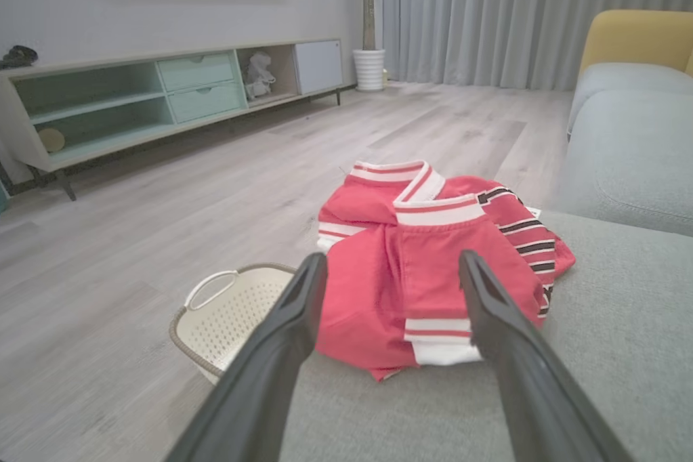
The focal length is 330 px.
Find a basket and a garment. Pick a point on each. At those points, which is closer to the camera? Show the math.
Basket: pixel (227, 312), depth ≈ 68.1 cm
Garment: pixel (431, 273), depth ≈ 22.0 cm
Depths: 22.0 < 68.1
Closer to the camera: garment
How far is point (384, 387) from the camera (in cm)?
22.6
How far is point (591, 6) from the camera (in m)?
2.866
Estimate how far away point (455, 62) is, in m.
3.596
